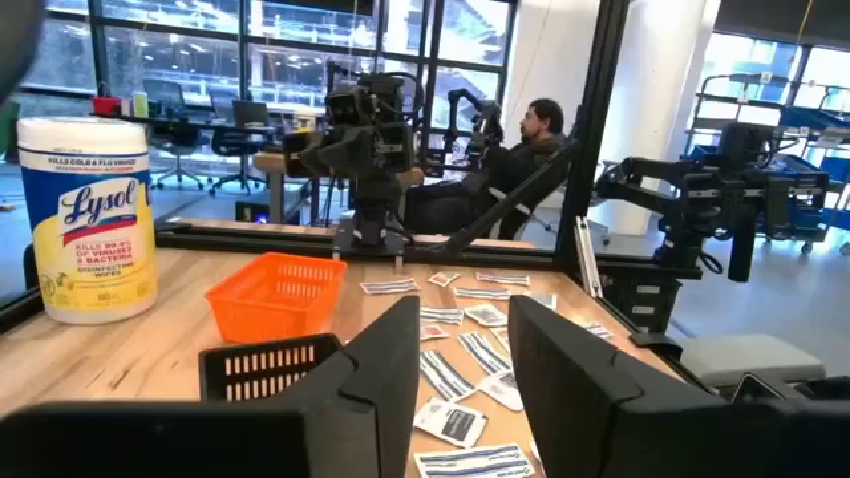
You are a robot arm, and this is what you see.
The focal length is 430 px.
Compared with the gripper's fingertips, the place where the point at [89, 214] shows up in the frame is higher.
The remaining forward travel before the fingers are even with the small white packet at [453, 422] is 20.3 centimeters.
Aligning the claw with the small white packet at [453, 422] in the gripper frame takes 1.2 centimeters to the right and 22.1 centimeters down.
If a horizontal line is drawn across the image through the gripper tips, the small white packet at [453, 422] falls below it.
